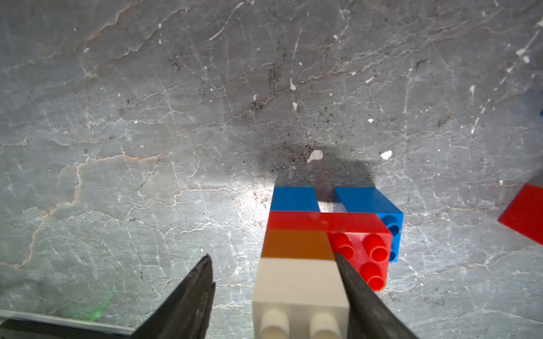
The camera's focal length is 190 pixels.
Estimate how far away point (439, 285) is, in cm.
16.1
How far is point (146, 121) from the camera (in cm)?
15.2
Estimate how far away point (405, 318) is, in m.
0.17
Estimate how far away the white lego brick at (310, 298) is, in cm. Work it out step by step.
True size ≈ 2.9 cm
Edges: (253, 298), (347, 298)
Apparent size = 347 - 253 = 94 px
Depth = focal length × true size / apparent size = 190 × 2.9 / 94 = 5.9 cm
